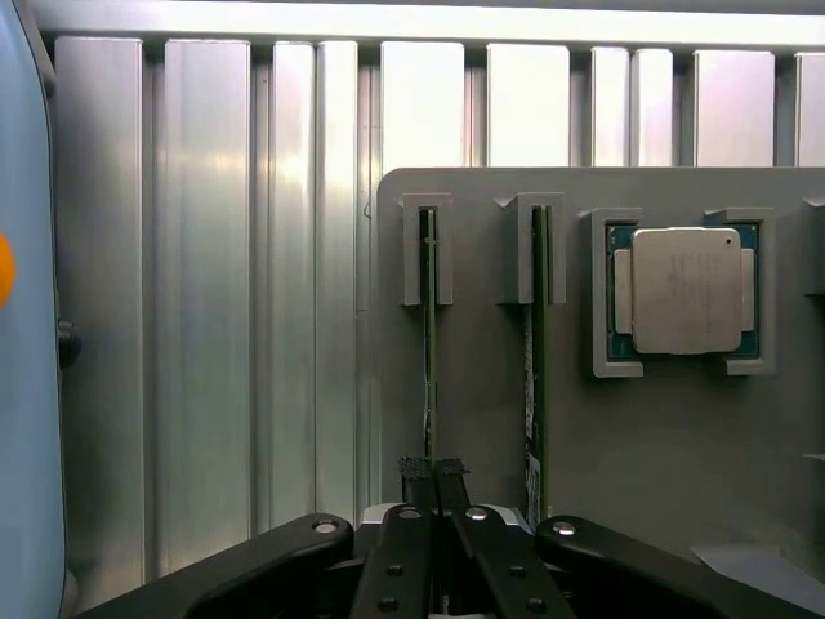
Grasp planning: width of the square silver processor chip at column 686, row 267, in millimetres? Answer in JSON.
=> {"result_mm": 38}
How far into the scene is the square silver processor chip at column 686, row 267, counting from the camera, in millimetres? Answer in JSON.
=> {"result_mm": 170}
